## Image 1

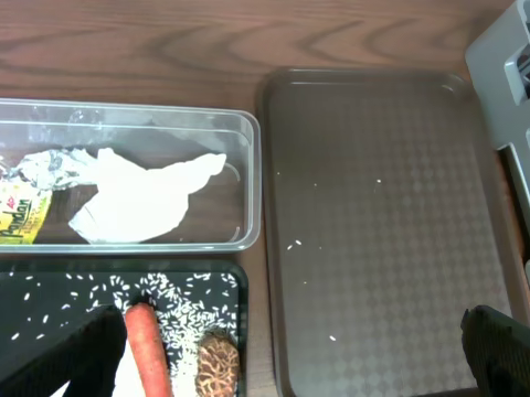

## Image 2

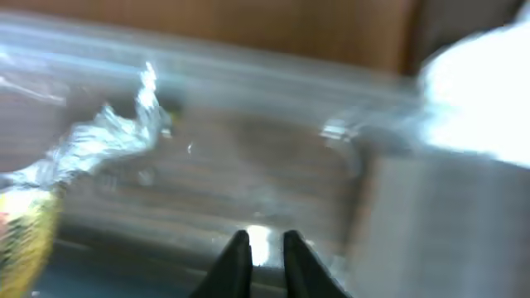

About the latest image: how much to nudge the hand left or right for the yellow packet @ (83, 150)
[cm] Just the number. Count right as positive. -13.3
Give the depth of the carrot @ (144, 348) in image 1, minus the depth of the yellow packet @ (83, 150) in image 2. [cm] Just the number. 14.0
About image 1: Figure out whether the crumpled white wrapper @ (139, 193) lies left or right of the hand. left
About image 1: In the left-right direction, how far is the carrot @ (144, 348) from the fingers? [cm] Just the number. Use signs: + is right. -14.2
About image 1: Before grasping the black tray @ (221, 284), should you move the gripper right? No.
